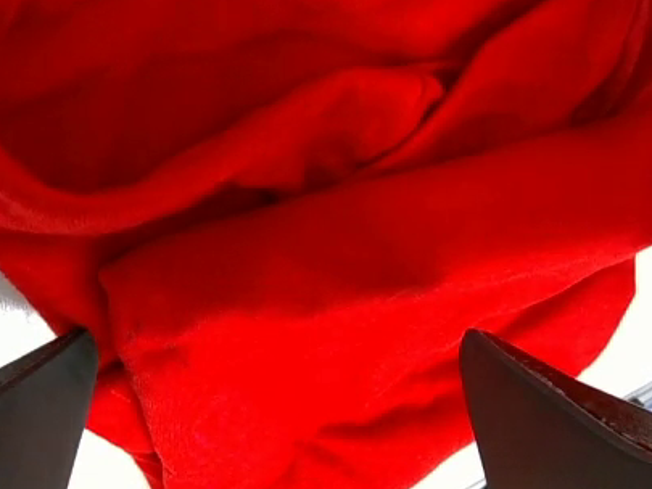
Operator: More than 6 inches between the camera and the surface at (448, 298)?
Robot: yes
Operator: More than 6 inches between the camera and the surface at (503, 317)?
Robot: yes
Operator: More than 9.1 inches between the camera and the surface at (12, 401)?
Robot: no
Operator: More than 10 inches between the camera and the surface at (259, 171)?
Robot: no
